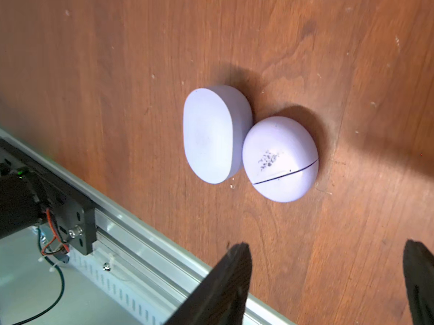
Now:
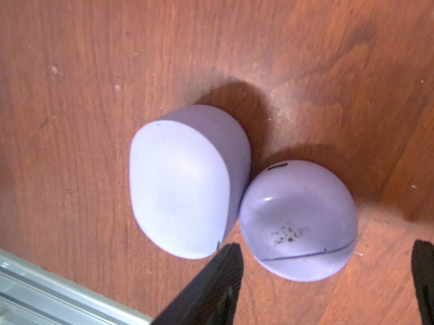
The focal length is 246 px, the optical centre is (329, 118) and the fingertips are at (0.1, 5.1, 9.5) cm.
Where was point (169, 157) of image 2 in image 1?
[200, 111]
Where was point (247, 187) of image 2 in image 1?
[247, 134]
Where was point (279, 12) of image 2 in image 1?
[262, 24]
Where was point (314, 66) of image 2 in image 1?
[284, 53]
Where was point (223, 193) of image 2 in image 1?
[229, 133]
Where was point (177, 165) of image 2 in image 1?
[205, 115]
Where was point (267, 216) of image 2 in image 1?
[256, 149]
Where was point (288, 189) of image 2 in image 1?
[269, 133]
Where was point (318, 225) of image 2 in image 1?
[286, 154]
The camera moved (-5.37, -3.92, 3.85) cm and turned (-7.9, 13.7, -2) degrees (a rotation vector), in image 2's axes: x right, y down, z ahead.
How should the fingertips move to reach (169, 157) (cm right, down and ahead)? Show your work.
In image 1: (200, 111)
Lens distortion: small
Corrected for the turn = (200, 111) rotated by (7.9, -13.7, 2) degrees = (110, 65)
Disparity in y = 65 − 157 = -92 px
Pixels from centre = 65 − 118 = -53 px
Depth = (focal length × move down − pixels from centre × move ahead) ÷ disparity = (246 × (-3.92) − (-53) × 3.85) ÷ (-92) = (-964.32 − (-204.05)) ÷ (-92) = -760.27 ÷ (-92) = 8.3 cm
Right of the camera = (x − centre x) × depth ÷ focal length = (169 − 329) × 8.3 ÷ 246 = -5.4 cm
Down from the camera = (y − centre y) × depth ÷ focal length = (157 − 118) × 8.3 ÷ 246 = 1.3 cm
From the fingertips = (right, down, depth) − fingertips = (-5.4, 1.3, 8.3) − (0.1, 5.1, 9.5) = (-5.5, -3.8, -1.2) cm
Between the fingers? no
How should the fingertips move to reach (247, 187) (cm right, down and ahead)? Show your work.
In image 1: (247, 134)
Lens distortion: small
Corrected for the turn = (247, 134) rotated by (7.9, -13.7, 2) degrees = (174, 95)
Disparity in y = 95 − 187 = -92 px
Pixels from centre = 95 − 118 = -23 px
Depth = (focal length × move down − pixels from centre × move ahead) ÷ disparity = (246 × (-3.92) − (-23) × 3.85) ÷ (-92) = (-964.32 − (-88.55)) ÷ (-92) = -875.77 ÷ (-92) = 9.5 cm
Right of the camera ≈ -3.2 cm
Down from the camera ≈ 2.5 cm
From the fingertips = (right, down, depth) − fingertips = (-3.2, 2.5, 9.5) − (0.1, 5.1, 9.5) = (-3.3, -2.6, 0.0) cm
Between the fingers? no
